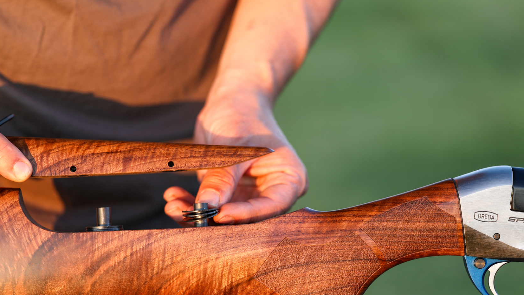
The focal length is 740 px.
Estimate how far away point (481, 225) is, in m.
0.485
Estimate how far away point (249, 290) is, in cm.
49.4
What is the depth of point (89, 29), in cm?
61.9
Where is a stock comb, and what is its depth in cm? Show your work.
Location: (125, 155)
Edges: (11, 142), (269, 151)
Apparent size = √((269 − 11)² + (151 − 142)²) = 258 px
Actual size ≈ 17.0 cm
Distance = focal length × actual size ÷ apparent size = 740 × 17.0 ÷ 258 = 48.8 cm
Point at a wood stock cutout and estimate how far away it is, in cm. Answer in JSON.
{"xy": [180, 274], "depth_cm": 48.2}
